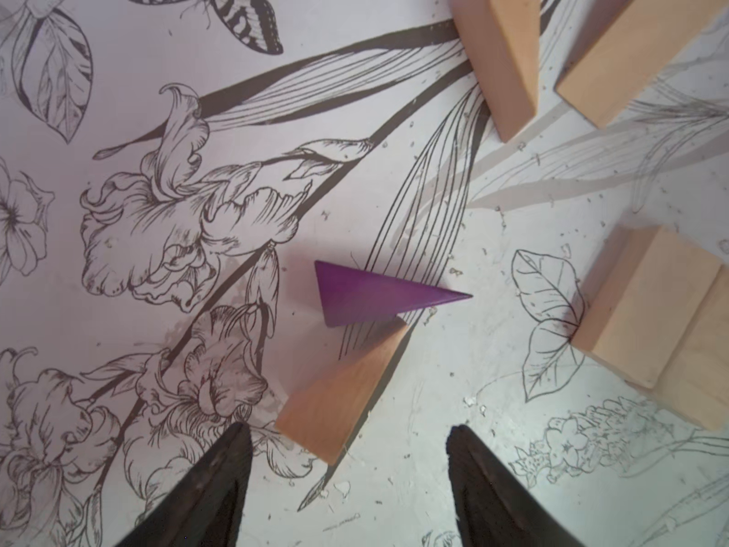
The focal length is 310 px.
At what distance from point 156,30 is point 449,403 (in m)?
0.231

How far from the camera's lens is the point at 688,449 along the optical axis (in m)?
0.147

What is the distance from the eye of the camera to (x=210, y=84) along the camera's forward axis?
15.3 cm

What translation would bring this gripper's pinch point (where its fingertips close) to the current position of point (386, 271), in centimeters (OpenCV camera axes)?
(1.4, -5.0, 5.4)

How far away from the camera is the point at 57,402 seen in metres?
0.150

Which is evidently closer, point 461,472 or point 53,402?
point 461,472

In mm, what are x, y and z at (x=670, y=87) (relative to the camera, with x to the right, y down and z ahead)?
(146, -83, 152)

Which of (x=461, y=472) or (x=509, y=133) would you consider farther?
(x=509, y=133)

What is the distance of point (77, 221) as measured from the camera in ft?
0.499

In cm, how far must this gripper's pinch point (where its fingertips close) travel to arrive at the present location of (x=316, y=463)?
6.7

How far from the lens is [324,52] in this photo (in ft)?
0.502

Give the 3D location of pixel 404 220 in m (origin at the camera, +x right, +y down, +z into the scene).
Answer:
(0.019, -0.024, 0.151)

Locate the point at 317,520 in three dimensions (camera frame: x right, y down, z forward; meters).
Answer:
(-0.023, 0.110, 0.148)

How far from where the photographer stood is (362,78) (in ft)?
0.501

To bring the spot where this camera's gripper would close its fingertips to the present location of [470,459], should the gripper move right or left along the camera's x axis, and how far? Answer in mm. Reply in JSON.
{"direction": "right", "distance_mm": 31}

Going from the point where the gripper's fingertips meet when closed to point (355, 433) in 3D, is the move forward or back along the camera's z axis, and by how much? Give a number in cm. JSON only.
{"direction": "forward", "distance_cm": 5.2}

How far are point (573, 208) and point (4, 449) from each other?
30.5cm

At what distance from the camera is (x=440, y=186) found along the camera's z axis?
15.1cm

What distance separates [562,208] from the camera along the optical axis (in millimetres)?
150

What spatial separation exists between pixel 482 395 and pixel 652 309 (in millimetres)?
77

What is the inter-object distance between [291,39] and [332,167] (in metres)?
0.066

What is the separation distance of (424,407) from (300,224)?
0.102m

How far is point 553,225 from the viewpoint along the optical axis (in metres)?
0.150

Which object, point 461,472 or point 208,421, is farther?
point 208,421

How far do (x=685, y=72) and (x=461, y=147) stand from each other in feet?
0.365
